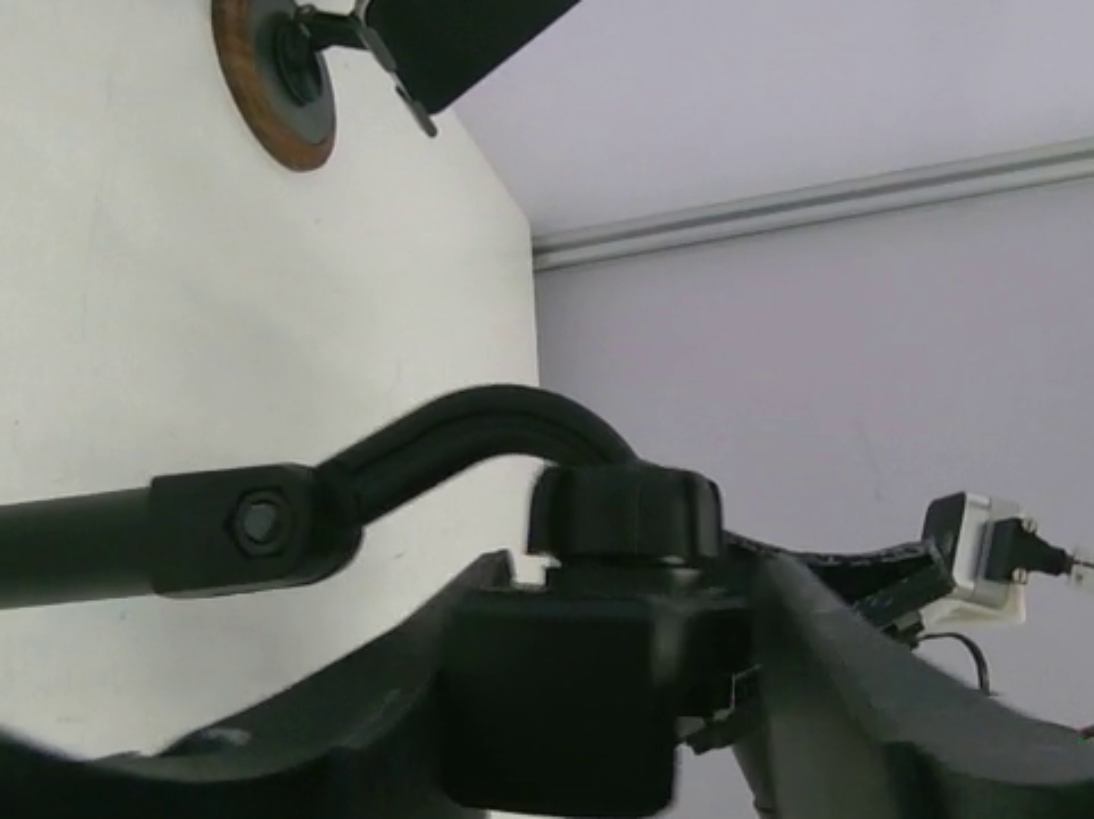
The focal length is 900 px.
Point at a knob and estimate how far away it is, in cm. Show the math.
Position in the image: (626, 510)
Opposite edges: (531, 513), (722, 513)
Size in the image = 722 − 531 = 191 px
Actual size ≈ 2.6 cm
Depth = focal length × actual size / size in the image = 900 × 2.6 / 191 = 12.3 cm
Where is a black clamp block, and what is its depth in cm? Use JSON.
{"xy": [558, 704], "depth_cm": 9.5}
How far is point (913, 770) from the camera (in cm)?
6.4
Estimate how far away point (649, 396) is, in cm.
84.1
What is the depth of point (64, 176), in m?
0.29
